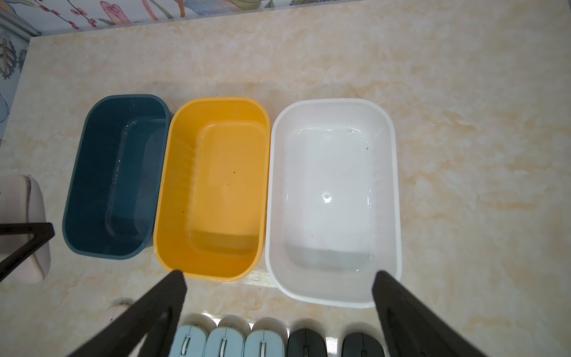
Hooking the dark blue bin at x=108, y=226 and towing it rightward across the picture would take it which way, away from the centre or toward the centre?
Answer: Toward the centre.
Suppose the photo fades out column by column, beginning on the right. Is the dark blue bin at x=108, y=226 gone before the middle of the picture?
Answer: No.
